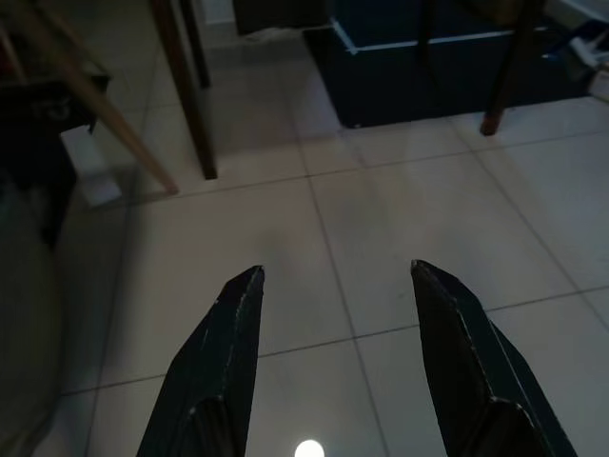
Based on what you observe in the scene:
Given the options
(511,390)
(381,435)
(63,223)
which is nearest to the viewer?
(511,390)

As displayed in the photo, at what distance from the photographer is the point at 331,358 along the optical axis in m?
0.784

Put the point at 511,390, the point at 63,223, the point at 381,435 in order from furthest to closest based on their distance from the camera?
1. the point at 63,223
2. the point at 381,435
3. the point at 511,390

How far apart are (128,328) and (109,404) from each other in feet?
0.494

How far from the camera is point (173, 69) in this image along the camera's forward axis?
88.4 cm

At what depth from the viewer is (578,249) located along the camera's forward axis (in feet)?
3.063

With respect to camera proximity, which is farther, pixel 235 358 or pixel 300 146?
pixel 300 146

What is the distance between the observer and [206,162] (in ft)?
3.543

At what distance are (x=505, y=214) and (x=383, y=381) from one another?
0.560 metres

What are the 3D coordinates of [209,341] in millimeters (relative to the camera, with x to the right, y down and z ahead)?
(-19, 23, 77)

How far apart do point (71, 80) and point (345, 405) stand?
81.8 centimetres

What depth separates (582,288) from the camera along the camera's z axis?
2.849 ft

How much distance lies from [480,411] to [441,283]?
0.030m

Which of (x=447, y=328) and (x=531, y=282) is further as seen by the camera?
(x=531, y=282)

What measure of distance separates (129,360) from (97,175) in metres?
0.598

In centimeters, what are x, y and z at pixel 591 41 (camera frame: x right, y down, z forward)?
(108.3, -70.3, 147.3)

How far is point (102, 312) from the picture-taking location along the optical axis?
0.868m

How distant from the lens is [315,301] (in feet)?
2.844

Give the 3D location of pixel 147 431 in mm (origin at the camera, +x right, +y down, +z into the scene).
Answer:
(-25, 33, 62)

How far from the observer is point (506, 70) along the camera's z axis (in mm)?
1081

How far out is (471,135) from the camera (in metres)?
1.234

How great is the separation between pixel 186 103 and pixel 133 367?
612mm

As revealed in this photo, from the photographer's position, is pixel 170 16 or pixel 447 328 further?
pixel 170 16
